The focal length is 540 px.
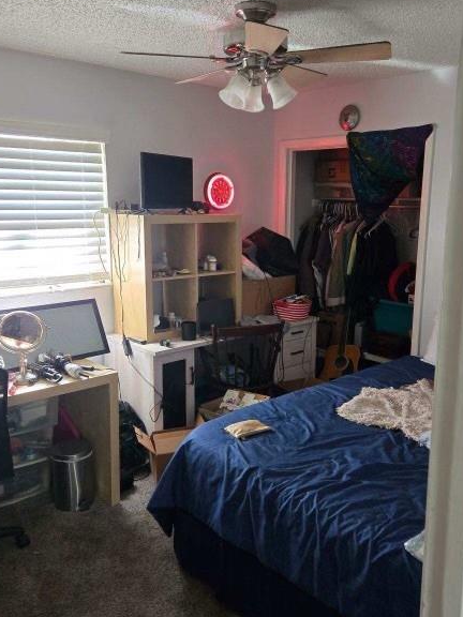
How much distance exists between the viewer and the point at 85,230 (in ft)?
11.6

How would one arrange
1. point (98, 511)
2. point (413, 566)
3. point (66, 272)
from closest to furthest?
point (413, 566), point (98, 511), point (66, 272)

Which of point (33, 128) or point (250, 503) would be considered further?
point (33, 128)

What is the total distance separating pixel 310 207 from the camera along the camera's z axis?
5.00 meters

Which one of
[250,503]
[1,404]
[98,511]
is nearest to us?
[250,503]

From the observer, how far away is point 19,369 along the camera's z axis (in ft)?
9.57

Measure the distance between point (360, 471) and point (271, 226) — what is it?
111 inches

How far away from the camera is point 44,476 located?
3.09 meters

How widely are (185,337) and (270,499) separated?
1.74 m

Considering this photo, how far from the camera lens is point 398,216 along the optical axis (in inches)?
181

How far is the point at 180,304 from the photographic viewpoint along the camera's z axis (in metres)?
3.80

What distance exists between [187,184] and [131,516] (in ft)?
6.80

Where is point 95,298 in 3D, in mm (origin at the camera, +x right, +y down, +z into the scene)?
(-888, -67, 3573)

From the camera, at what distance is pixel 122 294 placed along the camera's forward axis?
359 centimetres

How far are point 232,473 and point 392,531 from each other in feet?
2.18

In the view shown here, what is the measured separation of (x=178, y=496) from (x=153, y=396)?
3.58 feet

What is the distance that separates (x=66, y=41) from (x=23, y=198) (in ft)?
3.01

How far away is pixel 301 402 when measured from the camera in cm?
272

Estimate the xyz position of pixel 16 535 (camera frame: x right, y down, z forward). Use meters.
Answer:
(-1.02, 1.08, 2.59)

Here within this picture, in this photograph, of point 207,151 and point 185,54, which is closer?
point 185,54

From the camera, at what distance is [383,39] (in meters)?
2.69

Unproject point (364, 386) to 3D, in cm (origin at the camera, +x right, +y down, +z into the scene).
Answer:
(75, 43, 297)

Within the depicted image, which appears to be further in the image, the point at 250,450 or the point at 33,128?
the point at 33,128
